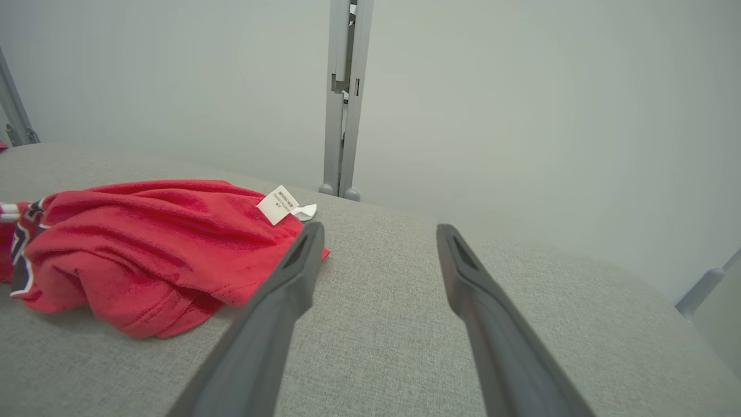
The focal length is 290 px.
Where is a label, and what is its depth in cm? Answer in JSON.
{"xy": [279, 201], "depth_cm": 26.9}
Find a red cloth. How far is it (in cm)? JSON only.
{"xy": [153, 249], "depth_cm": 19.9}
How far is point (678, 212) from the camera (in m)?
0.60
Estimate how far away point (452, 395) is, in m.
0.20
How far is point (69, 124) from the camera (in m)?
0.81
